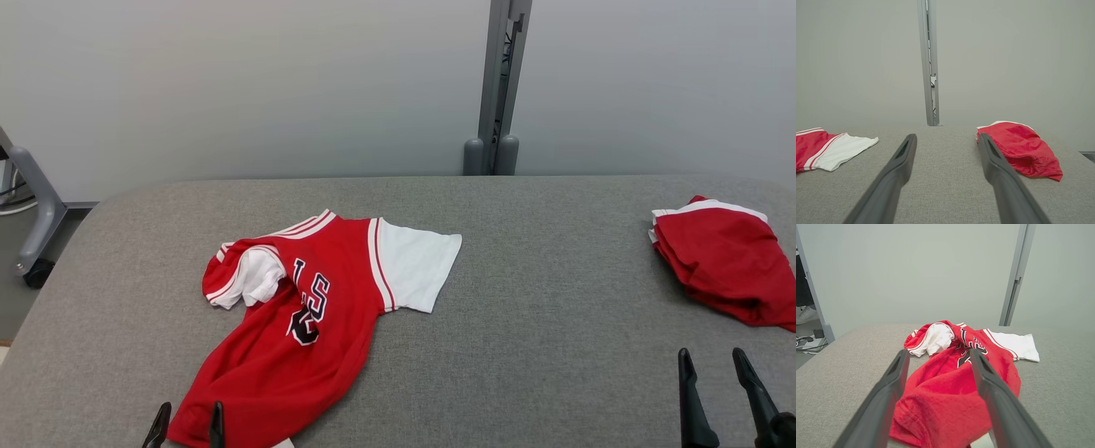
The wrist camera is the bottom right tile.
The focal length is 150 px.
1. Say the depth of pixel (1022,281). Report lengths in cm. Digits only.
76.9
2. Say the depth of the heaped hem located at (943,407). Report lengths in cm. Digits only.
17.2
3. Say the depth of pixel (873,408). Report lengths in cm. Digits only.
6.2
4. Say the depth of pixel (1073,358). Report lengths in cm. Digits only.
34.6
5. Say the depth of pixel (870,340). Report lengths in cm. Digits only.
41.4
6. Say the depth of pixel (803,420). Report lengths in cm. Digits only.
20.3
